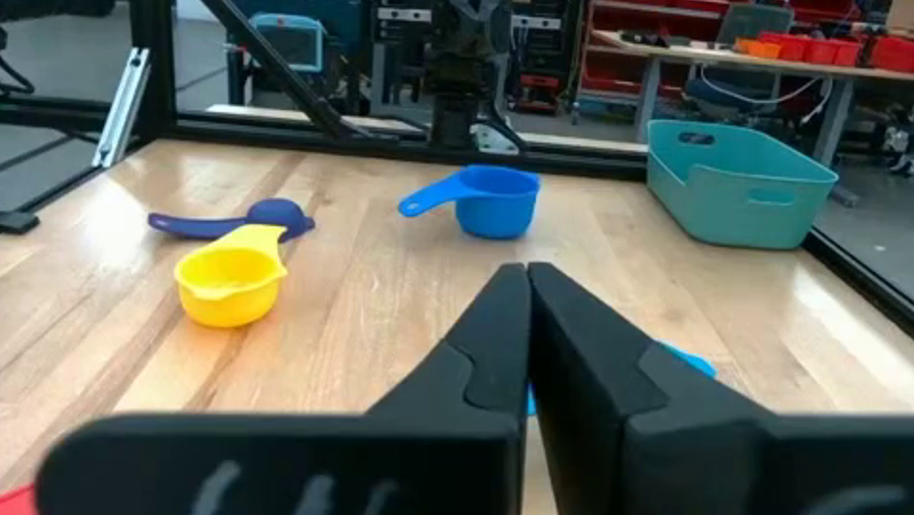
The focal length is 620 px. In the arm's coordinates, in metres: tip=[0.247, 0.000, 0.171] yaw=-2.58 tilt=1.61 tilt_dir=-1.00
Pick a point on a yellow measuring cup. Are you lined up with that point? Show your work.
Yellow measuring cup: pixel (228, 303)
Spot straight below the gripper: below the picture
Gap right in the picture ~ -0.141 m
Gap up in the picture ~ 0.235 m
Picture right, in the arm's axes = (cos(yaw), sin(yaw)) = (cos(-2.58), sin(-2.58)) = (-0.846, -0.533)
Picture up, in the arm's axes = (-sin(yaw), cos(yaw)) = (0.533, -0.846)
Move = gap right * picture right + gap up * picture up = -0.141 * (-0.846, -0.533) + 0.235 * (0.533, -0.846) = (0.245, -0.124) m
New position = tip + move = (0.247, 0.000) + (0.245, -0.124) = (0.492, -0.124) m
Length of the move = sqrt(0.245**2 + (-0.124)**2) = 0.275 m
Lined up (within 0.02 m)? 0.275 >= 0.02, so no
